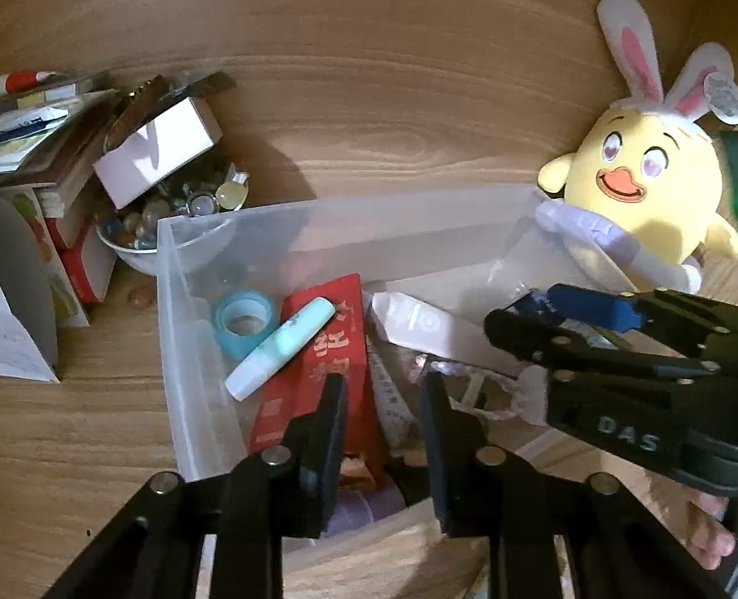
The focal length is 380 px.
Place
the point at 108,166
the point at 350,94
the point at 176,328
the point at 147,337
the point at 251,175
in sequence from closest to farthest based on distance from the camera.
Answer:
the point at 176,328, the point at 108,166, the point at 147,337, the point at 350,94, the point at 251,175

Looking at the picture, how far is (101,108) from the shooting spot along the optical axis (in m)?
0.161

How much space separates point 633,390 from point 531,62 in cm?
28.6

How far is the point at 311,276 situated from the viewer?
0.233 metres

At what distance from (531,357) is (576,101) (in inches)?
11.34

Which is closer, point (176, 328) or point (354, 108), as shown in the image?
point (176, 328)

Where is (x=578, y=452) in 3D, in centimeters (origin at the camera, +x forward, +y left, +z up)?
(19.6, -13.0, -9.8)

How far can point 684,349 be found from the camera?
13.0 cm

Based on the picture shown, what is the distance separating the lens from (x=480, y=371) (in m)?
0.214

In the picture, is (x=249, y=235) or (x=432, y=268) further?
(x=432, y=268)

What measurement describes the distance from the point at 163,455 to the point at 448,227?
226 mm

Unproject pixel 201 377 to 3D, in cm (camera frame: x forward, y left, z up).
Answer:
(14.5, 7.0, -3.3)

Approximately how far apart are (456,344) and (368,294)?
62 millimetres

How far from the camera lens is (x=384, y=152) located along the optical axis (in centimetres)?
29.6

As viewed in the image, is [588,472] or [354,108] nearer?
[588,472]

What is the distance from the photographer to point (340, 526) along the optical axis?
13.6 centimetres

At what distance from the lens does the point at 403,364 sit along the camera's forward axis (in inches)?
8.54

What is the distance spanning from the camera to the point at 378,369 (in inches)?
7.78

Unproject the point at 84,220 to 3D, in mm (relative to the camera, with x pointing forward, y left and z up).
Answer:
(178, 175, 47)

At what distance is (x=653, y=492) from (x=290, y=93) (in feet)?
1.255

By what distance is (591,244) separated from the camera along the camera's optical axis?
0.220 meters

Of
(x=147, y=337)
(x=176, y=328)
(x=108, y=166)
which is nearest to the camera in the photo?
(x=176, y=328)

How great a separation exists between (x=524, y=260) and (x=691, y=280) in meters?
0.152
